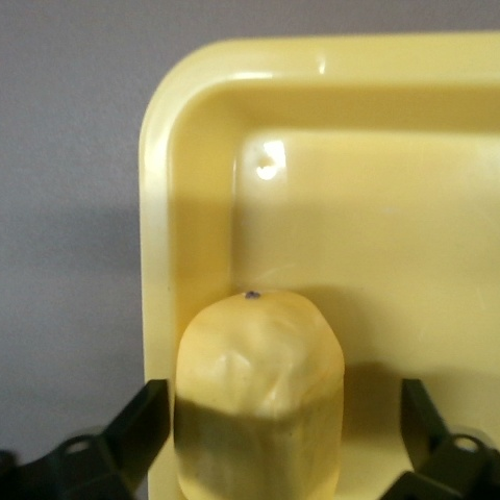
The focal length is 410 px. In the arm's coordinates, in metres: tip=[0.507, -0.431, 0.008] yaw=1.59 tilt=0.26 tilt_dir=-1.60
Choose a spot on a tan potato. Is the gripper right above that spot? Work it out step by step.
Tan potato: pixel (257, 385)
Going straight down, the gripper lands at: (286, 407)
Offset right in the image ≈ 0.003 m
Offset up in the image ≈ 0.024 m
Image right, in the arm's axes = (cos(yaw), sin(yaw)) = (cos(1.59), sin(1.59)) = (-0.019, 1.000)
Image up, in the arm's axes = (-sin(yaw), cos(yaw)) = (-1.000, -0.019)
Move = offset right × image right + offset up × image up = 0.003 × (-0.019, 1.000) + 0.024 × (-1.000, -0.019) = (-0.024, 0.003) m
Target = tip + move = (0.507, -0.431) + (-0.024, 0.003) = (0.483, -0.428) m
Distance to move = √((-0.024)² + 0.003²) = 0.024 m
Lined up (within 0.02 m)? 0.024 ≥ 0.02, so no
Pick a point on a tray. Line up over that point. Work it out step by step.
Tray: pixel (444, 207)
Going straight down, the gripper lands at: (286, 407)
Offset right in the image ≈ 0.062 m
Offset up in the image ≈ 0.080 m
Image right, in the arm's axes = (cos(yaw), sin(yaw)) = (cos(1.59), sin(1.59)) = (-0.019, 1.000)
Image up, in the arm's axes = (-sin(yaw), cos(yaw)) = (-1.000, -0.019)
Move = offset right × image right + offset up × image up = 0.062 × (-0.019, 1.000) + 0.080 × (-1.000, -0.019) = (-0.081, 0.060) m
Target = tip + move = (0.507, -0.431) + (-0.081, 0.060) = (0.426, -0.371) m
Distance to move = √((-0.081)² + 0.060²) = 0.101 m
Lined up before moving (within 0.02 m)? 0.101 ≥ 0.02, so no
